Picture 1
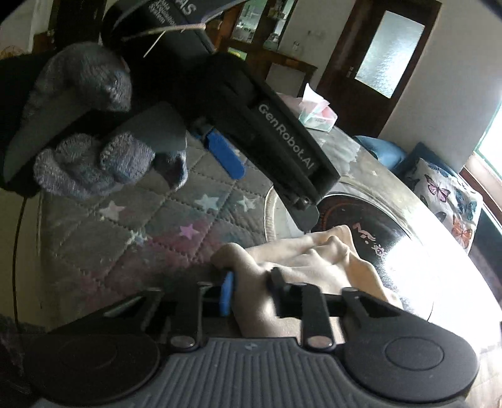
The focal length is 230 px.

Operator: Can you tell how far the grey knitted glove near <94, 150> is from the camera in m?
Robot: around 0.087 metres
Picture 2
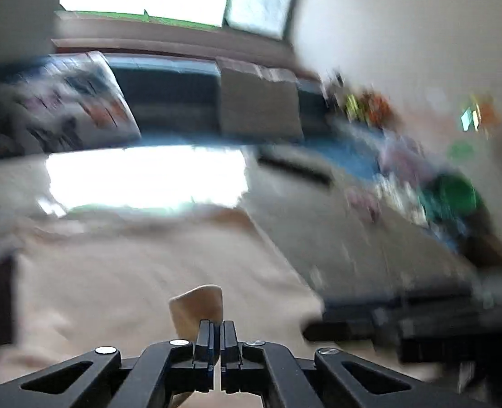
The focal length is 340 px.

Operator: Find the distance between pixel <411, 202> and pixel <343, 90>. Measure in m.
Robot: around 1.326 metres
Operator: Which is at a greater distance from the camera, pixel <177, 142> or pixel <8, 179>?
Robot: pixel <177, 142>
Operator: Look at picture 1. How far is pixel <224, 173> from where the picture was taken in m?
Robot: around 0.281 metres
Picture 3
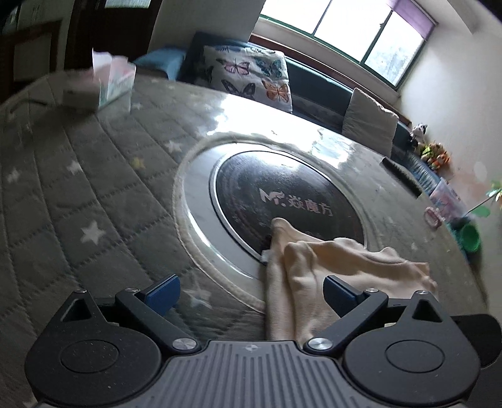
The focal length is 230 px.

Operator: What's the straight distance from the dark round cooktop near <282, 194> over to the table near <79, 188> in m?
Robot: around 0.250 metres
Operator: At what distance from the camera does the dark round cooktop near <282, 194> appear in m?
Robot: around 0.312 metres
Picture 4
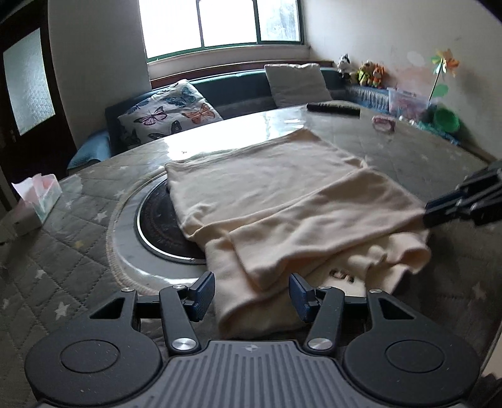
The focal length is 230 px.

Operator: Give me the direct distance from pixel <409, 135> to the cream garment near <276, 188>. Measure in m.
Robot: around 0.424 metres
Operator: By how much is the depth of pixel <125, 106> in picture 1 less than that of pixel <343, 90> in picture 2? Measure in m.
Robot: 2.504 metres
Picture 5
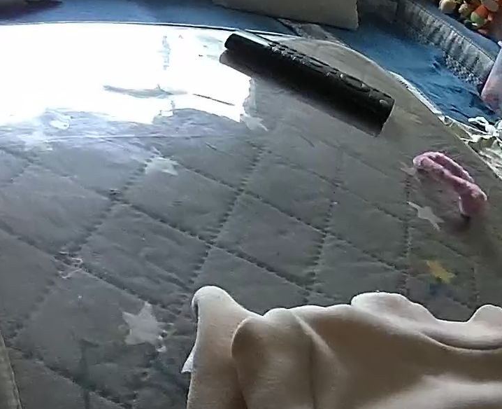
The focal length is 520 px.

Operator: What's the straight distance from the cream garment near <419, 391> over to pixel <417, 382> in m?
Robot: around 0.004 metres
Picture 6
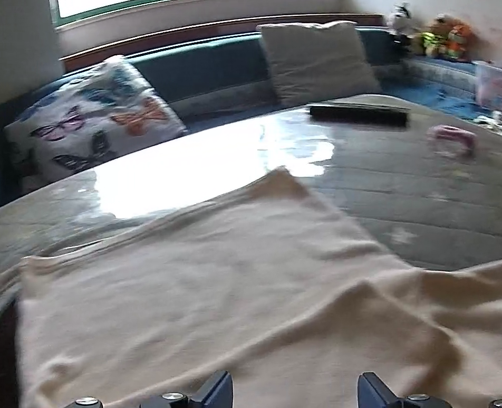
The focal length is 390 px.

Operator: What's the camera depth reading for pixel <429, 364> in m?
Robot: around 0.178 metres
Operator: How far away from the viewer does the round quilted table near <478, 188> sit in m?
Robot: around 0.379 metres
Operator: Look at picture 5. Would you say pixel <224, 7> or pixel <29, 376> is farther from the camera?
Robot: pixel <224, 7>
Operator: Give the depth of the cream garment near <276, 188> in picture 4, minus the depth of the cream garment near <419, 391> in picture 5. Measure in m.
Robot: 0.107 metres
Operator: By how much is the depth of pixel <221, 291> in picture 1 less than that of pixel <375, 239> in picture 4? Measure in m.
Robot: 0.099 metres
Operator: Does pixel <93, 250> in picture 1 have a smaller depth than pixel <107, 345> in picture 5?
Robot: yes
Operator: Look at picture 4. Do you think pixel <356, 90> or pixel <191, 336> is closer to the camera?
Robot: pixel <191, 336>
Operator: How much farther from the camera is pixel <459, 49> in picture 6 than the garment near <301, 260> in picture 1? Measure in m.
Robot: 1.790 metres
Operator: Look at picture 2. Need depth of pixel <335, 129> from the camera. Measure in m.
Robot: around 2.456 metres
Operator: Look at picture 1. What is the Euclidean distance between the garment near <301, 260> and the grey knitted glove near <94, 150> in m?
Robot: around 0.170 metres
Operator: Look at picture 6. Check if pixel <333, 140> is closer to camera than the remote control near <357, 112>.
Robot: yes
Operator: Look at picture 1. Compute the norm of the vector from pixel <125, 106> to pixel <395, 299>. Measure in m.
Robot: around 0.256 metres
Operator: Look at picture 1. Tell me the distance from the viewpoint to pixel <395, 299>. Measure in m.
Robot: around 0.188 metres
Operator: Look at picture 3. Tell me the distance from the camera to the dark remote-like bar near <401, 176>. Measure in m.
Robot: around 0.606 metres
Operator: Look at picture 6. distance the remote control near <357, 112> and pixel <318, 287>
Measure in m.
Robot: around 0.418 metres
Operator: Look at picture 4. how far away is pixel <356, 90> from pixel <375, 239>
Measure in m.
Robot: around 2.448 metres
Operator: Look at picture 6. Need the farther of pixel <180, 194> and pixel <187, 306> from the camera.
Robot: pixel <180, 194>
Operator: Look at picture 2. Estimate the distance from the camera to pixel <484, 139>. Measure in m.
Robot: around 1.635 metres
